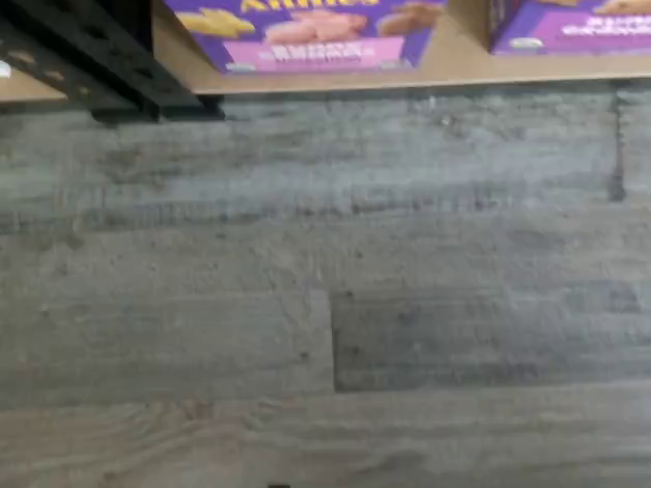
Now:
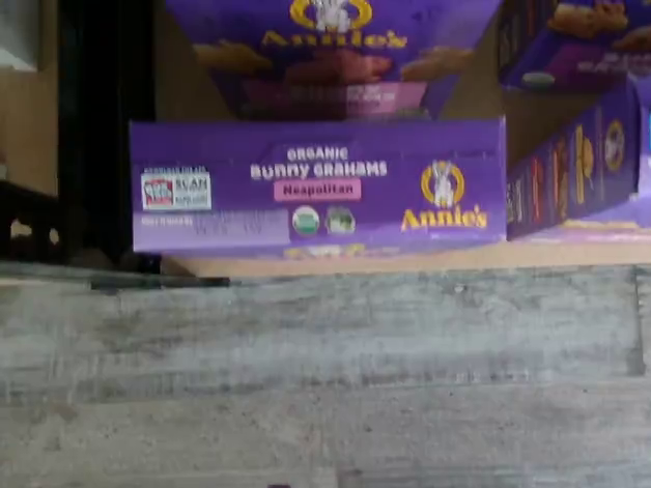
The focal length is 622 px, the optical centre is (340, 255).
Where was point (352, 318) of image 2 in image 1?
[344, 151]
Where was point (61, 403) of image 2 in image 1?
[67, 232]
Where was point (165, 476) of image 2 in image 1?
[168, 298]
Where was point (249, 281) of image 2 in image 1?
[244, 116]
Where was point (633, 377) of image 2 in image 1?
[613, 203]
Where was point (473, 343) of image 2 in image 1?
[459, 173]
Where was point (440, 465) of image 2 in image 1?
[426, 287]
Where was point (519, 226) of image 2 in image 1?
[503, 26]
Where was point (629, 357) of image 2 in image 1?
[610, 185]
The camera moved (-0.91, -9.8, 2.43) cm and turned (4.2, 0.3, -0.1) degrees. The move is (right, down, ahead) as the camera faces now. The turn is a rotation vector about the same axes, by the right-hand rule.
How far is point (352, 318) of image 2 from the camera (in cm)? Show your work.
Same point in image 1: (344, 151)
Lens distortion: small
Without the rotation = (344, 151) rotated by (-4.2, -0.3, 0.1) degrees = (341, 197)
Parallax in y = 197 - 318 = -121 px
Pixels from centre = 197 - 255 = -58 px
Depth = (focal length × move down - pixels from centre × move ahead) / parallax = (622 × (-9.8) - (-58) × 2.43) / (-121) = (-6095.6 - (-140.94)) / (-121) = -5954.66 / (-121) = 49.2 cm
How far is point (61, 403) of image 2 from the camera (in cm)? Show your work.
Same point in image 1: (67, 232)
Lens distortion: small
Without the rotation = (67, 232) rotated by (-4.2, -0.3, 0.1) degrees = (63, 277)
Parallax in y = 277 - 403 = -126 px
Pixels from centre = 277 - 255 = 22 px
Depth = (focal length × move down - pixels from centre × move ahead) / parallax = (622 × (-9.8) - 22 × 2.43) / (-126) = (-6095.6 - 53.46) / (-126) = -6149.06 / (-126) = 48.8 cm
